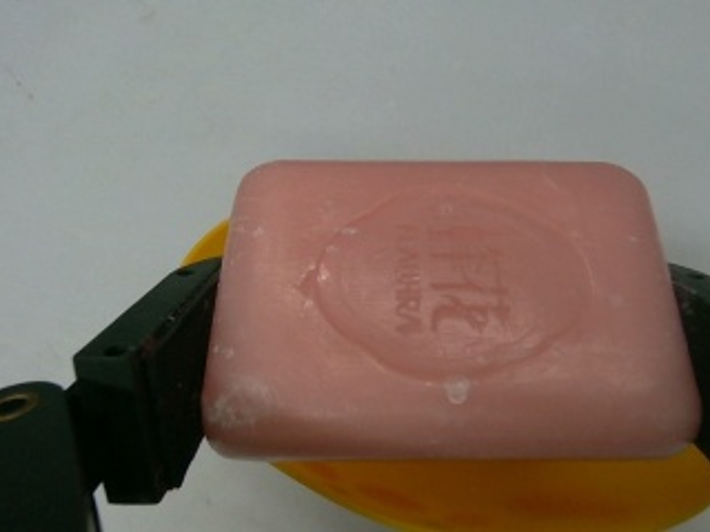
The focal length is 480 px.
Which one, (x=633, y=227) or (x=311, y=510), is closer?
(x=633, y=227)

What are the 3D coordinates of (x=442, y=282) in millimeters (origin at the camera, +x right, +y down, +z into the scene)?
(14, 3, 76)

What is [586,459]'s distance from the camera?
0.231 feet

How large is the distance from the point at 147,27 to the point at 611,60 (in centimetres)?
22.4

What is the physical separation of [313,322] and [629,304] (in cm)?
5.0

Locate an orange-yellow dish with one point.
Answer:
(500,493)

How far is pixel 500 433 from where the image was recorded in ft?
0.222

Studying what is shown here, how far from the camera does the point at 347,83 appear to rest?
8.38 inches

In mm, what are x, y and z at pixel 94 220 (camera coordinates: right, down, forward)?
(-109, -19, 211)

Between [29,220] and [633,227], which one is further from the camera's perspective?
[29,220]

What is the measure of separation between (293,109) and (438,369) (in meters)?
0.170

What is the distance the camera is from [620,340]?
7.1 centimetres

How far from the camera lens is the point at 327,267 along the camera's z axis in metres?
0.079

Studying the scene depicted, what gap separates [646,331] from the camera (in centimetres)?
7.1

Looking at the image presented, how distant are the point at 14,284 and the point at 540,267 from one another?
0.213m

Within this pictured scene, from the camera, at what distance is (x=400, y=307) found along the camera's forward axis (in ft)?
0.245

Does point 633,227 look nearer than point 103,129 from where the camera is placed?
Yes

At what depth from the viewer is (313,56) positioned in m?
0.223
